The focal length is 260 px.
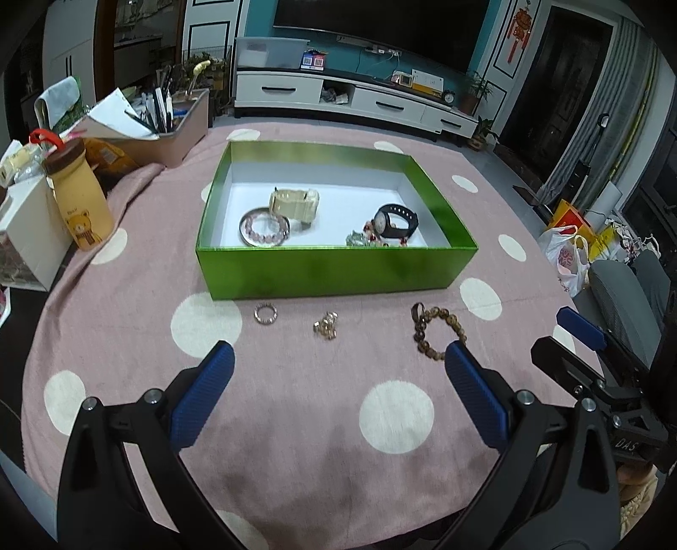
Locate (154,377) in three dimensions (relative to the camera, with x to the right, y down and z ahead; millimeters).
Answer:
(-162, 96, 171)

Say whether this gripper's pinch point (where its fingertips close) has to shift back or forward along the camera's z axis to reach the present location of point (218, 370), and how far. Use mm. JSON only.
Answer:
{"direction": "back", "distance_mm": 39}

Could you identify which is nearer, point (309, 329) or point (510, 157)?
point (309, 329)

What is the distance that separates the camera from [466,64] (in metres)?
1.574

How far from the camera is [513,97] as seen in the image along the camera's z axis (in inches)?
73.37

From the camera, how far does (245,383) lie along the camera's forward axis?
193 millimetres

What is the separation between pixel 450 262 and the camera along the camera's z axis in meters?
0.261

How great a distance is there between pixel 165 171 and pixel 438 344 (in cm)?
48.4

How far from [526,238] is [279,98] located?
1738 millimetres

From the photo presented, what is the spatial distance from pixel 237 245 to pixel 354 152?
0.696 ft

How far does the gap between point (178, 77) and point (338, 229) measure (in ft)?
6.222

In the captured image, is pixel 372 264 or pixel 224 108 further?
pixel 224 108

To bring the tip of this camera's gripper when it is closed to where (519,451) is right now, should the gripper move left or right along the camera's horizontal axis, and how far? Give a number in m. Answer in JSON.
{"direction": "right", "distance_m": 0.047}

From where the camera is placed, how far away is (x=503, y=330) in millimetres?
284

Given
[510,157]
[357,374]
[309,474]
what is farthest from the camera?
[510,157]

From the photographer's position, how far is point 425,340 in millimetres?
256

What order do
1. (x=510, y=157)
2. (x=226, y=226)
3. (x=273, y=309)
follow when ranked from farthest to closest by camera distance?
(x=510, y=157)
(x=226, y=226)
(x=273, y=309)

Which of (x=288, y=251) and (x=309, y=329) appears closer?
(x=288, y=251)

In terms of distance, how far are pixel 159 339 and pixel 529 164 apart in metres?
3.170

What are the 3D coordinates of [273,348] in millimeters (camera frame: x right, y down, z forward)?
(-59, 72, 220)

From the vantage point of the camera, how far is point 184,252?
0.858 ft

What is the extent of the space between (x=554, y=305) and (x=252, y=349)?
1.565ft

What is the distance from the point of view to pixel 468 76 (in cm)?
169.0

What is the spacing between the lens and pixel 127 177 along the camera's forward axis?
0.965 ft

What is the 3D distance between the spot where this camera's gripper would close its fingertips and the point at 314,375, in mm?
102

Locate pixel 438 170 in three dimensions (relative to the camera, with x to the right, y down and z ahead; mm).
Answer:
(231, -224, 538)

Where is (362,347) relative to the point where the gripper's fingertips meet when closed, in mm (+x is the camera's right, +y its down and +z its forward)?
(23, 40, 108)
